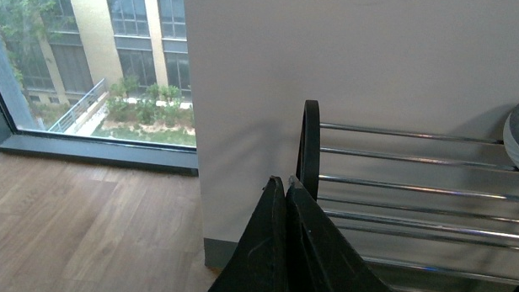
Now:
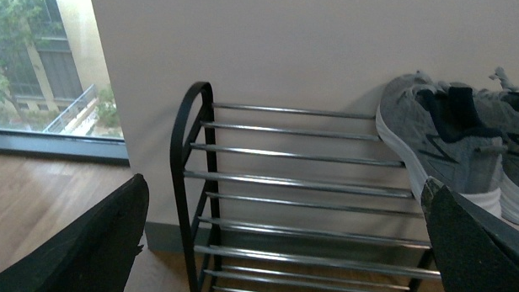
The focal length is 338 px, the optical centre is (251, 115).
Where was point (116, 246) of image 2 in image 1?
on the gripper
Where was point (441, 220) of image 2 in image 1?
on the gripper
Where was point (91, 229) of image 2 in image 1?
on the gripper
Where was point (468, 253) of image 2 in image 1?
on the gripper
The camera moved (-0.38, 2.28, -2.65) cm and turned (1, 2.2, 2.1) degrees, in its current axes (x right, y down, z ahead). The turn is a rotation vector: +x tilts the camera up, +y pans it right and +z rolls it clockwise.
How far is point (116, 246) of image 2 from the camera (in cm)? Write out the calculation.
In image 1: it moves with the camera, so can't triangulate
Depth ~ 8.2 cm
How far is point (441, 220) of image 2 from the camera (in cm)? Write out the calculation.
In image 1: it moves with the camera, so can't triangulate
Depth ~ 8.9 cm
